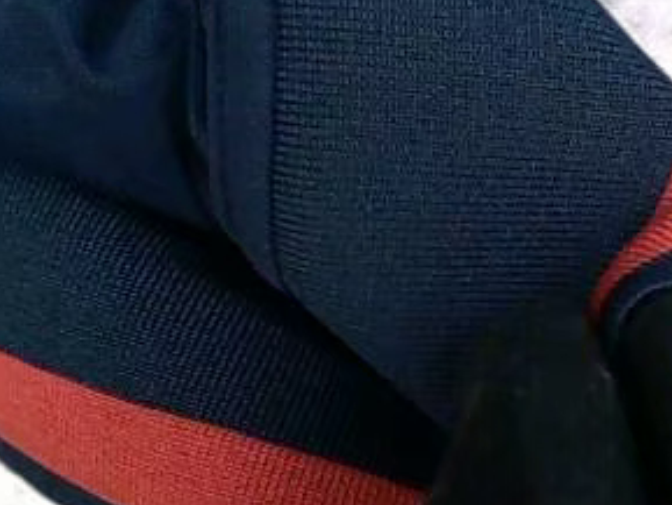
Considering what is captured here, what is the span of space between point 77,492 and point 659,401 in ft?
0.265

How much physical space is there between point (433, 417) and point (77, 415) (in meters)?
0.045

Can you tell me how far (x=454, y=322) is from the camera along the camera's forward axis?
0.319ft

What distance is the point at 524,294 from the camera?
95mm

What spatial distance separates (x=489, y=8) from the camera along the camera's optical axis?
0.321 feet

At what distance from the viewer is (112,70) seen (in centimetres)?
10.7

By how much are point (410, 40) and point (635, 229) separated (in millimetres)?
30

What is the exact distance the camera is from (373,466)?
104mm

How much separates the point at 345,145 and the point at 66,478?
0.059m

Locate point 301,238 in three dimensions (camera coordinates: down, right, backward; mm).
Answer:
(-1, -3, -100)

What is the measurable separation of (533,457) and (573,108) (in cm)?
4.7

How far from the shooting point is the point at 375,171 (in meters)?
0.097

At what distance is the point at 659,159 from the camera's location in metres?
0.096

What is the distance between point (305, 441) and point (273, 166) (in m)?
0.031

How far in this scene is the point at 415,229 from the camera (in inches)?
3.82

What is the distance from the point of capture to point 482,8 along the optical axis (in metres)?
0.098

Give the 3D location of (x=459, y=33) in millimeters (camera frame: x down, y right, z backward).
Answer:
(-22, 13, -97)

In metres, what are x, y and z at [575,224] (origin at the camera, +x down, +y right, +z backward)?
(-0.003, 0.024, -0.094)
